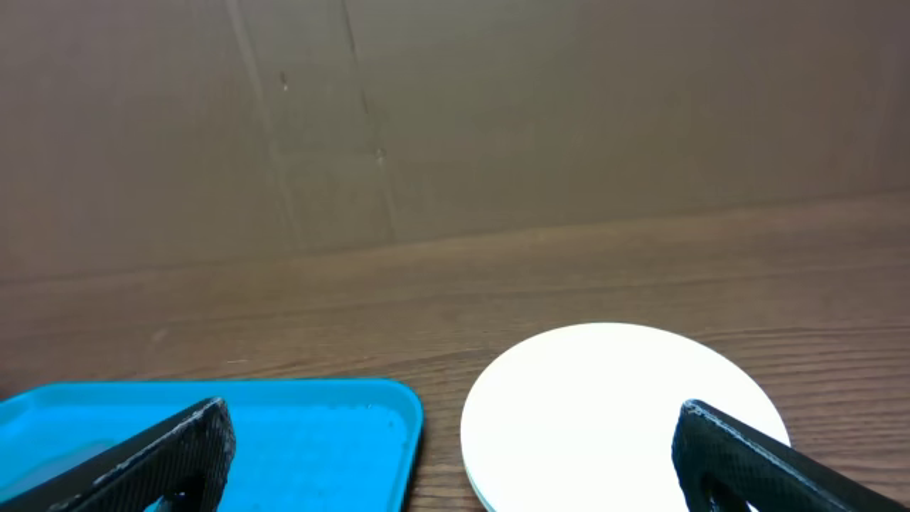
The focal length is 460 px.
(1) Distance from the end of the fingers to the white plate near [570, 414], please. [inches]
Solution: I estimate 10 inches.
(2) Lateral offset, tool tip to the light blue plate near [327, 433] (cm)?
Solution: I'd say 9 centimeters to the left.
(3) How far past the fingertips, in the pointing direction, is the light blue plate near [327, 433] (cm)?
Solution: 18 centimeters along the approach axis.
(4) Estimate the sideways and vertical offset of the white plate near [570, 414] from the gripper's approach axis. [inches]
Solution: It's 3 inches to the right and 6 inches down.
